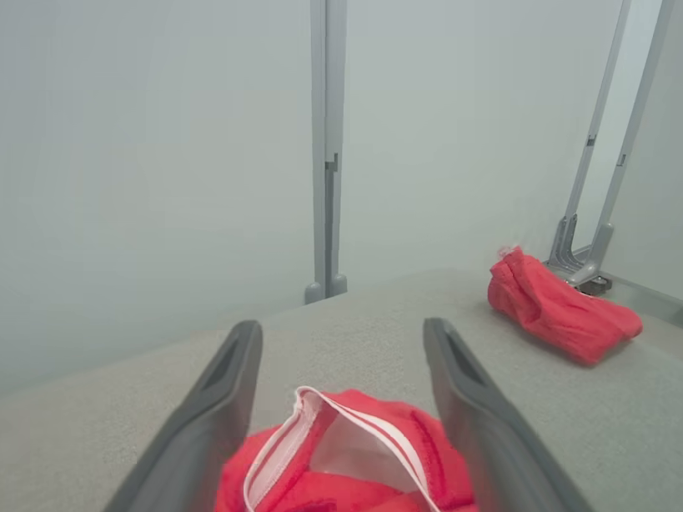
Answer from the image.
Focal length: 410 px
The true length of the red cloth at (574, 319), not its pixel size, is fifteen centimetres.
